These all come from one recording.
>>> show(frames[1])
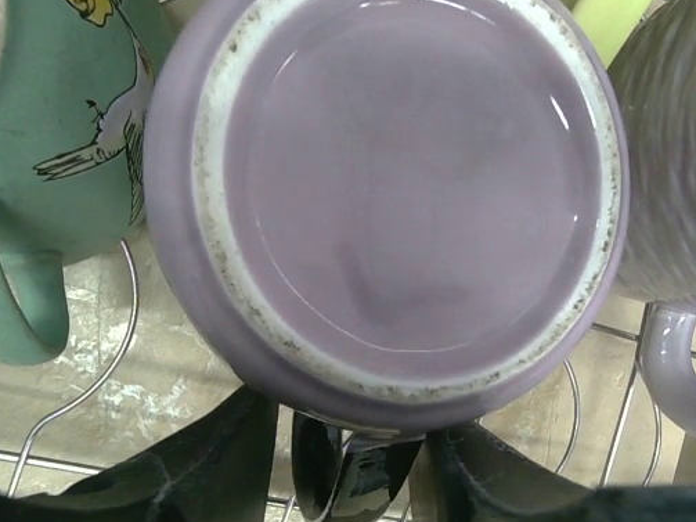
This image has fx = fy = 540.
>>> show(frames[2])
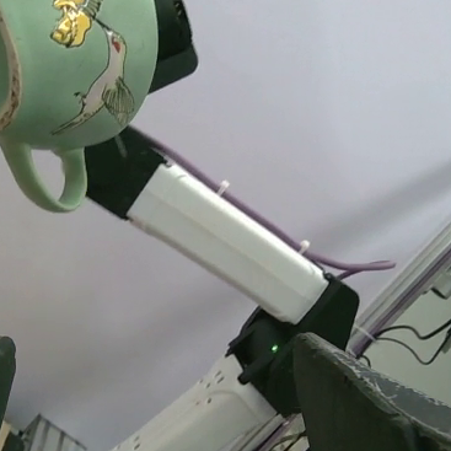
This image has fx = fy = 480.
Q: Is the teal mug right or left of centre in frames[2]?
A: left
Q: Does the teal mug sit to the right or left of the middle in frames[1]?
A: left
